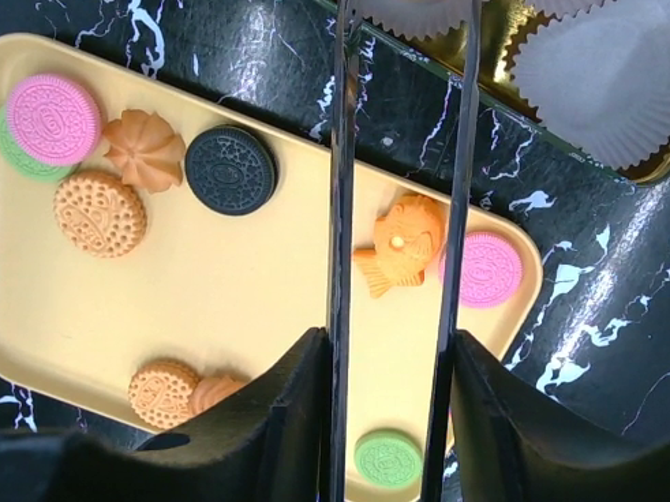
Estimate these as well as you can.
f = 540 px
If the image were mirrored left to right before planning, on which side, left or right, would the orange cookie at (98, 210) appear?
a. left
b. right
b
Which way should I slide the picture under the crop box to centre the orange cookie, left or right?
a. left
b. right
b
